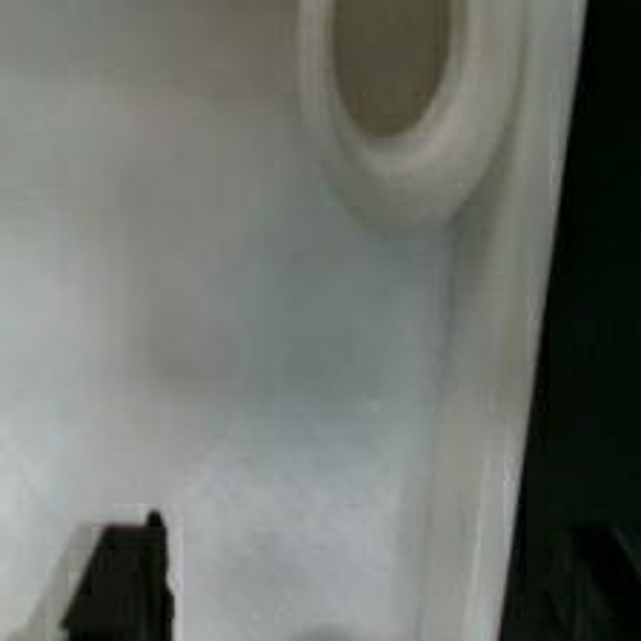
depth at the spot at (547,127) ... 9.6 cm.
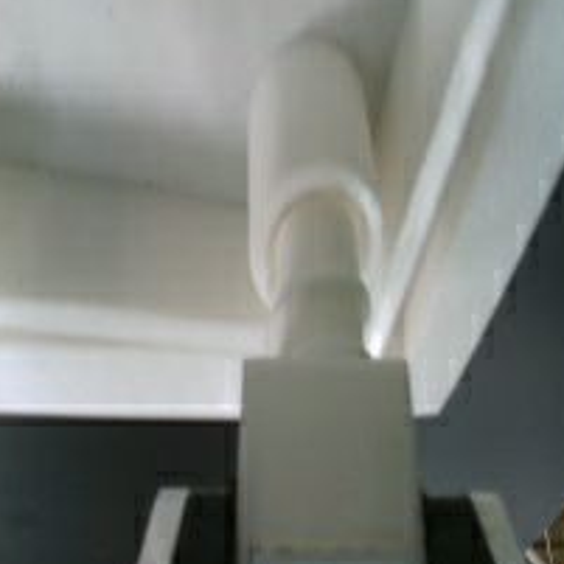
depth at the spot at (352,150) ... 8.7 cm.
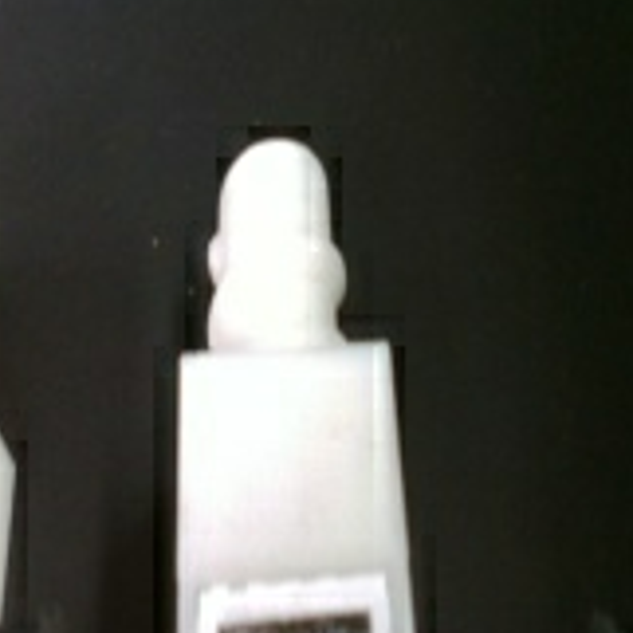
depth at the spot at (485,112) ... 14.4 cm.
